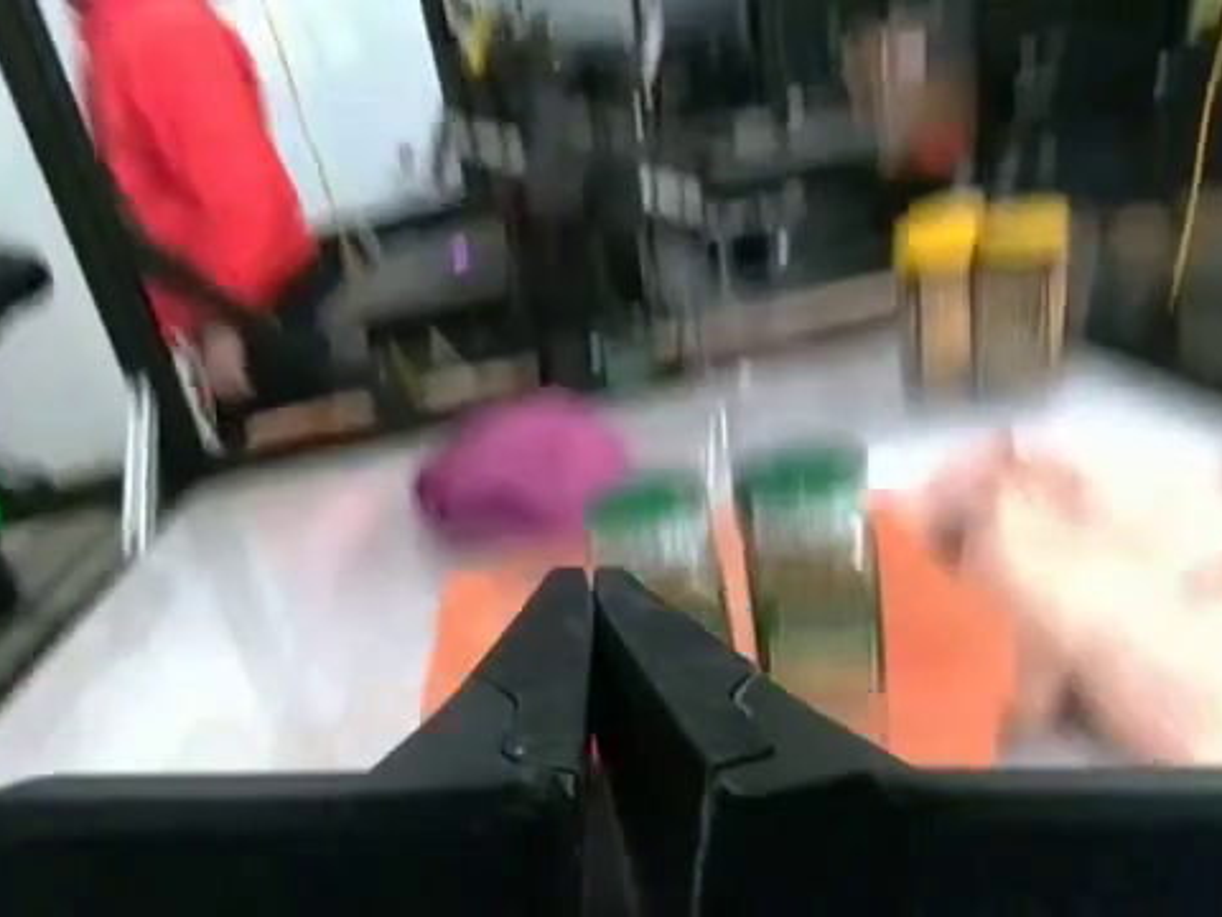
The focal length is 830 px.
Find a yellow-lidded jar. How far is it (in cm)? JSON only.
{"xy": [940, 227], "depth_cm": 54.1}
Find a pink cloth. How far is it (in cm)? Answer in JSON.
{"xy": [533, 459], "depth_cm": 48.1}
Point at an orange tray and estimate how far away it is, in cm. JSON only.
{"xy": [950, 645], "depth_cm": 27.6}
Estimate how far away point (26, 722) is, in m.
0.46
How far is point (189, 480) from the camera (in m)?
0.77
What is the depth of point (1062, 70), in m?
2.44
